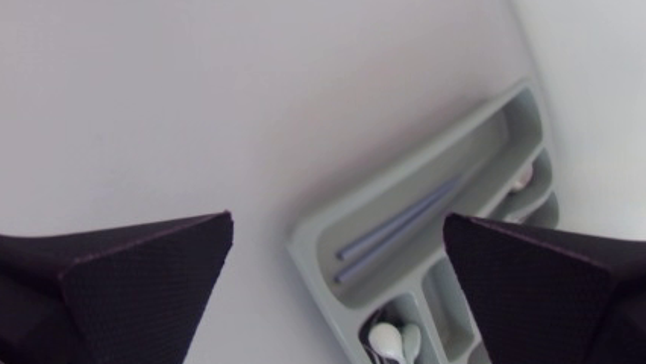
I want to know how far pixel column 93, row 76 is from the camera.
17.5 cm.
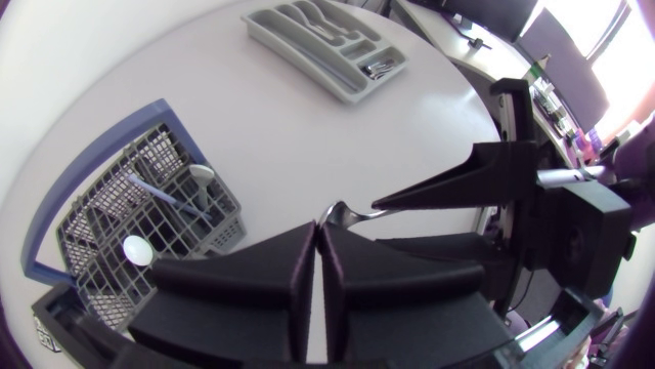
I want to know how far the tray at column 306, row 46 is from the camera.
49.8 cm.
